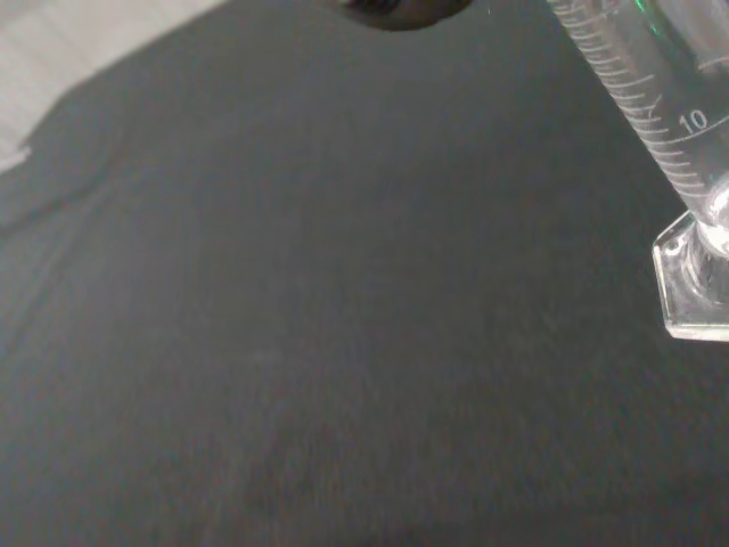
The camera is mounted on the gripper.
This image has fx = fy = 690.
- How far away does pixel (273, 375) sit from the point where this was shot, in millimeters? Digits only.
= 303
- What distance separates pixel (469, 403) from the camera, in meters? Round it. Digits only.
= 0.24
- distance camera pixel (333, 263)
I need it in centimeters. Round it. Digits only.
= 34
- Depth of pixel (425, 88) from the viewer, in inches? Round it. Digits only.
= 16
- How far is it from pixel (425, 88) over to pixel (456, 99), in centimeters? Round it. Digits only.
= 3
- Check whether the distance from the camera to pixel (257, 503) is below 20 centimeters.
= No
